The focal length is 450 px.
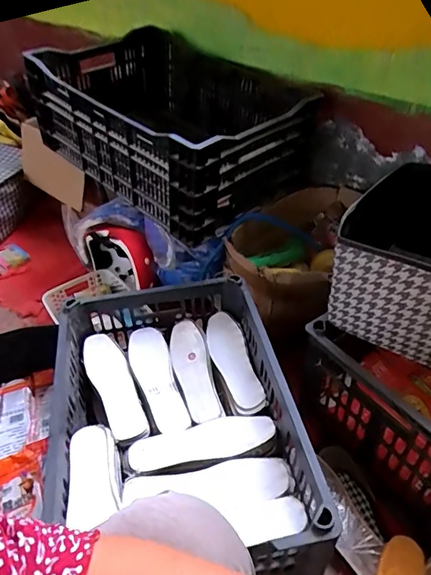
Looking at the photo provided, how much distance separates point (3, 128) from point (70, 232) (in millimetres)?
783

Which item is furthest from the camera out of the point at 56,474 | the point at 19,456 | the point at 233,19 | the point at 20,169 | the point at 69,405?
the point at 20,169

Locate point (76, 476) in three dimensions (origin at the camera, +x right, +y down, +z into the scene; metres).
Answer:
(-0.197, 0.268, 0.633)

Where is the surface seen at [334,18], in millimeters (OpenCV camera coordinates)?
(322, -726, 1208)

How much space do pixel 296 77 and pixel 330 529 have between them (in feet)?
3.086

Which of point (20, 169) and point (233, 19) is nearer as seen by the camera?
point (233, 19)

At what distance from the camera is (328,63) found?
101.3cm

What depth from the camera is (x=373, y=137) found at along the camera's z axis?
1009 mm

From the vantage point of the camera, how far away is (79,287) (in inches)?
47.14

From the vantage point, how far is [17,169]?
5.048 feet

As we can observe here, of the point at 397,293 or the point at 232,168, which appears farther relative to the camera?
the point at 232,168

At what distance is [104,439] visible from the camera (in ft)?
2.235

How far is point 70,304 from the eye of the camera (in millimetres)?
802

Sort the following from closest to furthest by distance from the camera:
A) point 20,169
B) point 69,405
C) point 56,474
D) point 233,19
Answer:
point 56,474
point 69,405
point 233,19
point 20,169

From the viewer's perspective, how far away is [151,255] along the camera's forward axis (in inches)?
43.98

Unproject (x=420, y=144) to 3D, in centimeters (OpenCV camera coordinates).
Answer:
(43.4, -30.2, 94.8)

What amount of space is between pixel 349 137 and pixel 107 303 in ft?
2.188

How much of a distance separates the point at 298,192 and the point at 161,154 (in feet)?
1.254

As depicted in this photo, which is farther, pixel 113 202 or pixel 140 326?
pixel 113 202

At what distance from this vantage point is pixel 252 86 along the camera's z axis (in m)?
1.093

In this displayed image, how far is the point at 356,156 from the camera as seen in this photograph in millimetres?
1062

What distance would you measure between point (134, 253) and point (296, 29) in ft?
2.376

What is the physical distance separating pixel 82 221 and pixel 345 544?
942 mm
